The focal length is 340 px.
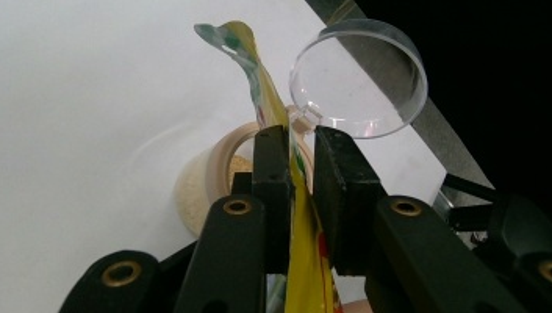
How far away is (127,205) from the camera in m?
0.261

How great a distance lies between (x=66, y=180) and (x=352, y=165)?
9.22 inches

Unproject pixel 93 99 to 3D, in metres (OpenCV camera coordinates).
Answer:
(-0.146, -0.045, 0.264)

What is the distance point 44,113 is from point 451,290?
281mm

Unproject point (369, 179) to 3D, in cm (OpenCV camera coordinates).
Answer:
(2.2, 0.5, 8.0)

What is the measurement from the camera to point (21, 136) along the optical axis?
23.4cm

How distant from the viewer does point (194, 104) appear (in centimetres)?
30.8

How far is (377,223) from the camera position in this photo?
76 millimetres

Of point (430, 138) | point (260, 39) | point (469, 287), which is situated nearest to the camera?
point (469, 287)

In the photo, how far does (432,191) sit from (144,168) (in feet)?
1.181

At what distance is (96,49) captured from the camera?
273mm

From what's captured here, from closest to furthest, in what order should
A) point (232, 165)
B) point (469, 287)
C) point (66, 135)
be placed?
point (469, 287), point (66, 135), point (232, 165)

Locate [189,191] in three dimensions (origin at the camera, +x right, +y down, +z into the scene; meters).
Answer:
(-0.071, 0.029, 0.280)

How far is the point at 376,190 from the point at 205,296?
0.046 m

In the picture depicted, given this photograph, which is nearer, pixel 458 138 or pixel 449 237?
pixel 449 237

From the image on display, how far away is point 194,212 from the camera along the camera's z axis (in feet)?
0.911

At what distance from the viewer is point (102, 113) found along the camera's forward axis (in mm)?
265

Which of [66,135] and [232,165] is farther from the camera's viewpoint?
[232,165]

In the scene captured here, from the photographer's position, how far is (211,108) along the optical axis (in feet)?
1.035

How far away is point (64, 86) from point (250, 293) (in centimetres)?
26.8

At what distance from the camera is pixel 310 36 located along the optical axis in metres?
0.401

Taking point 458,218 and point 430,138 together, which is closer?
point 458,218

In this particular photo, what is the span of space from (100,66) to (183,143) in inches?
3.60
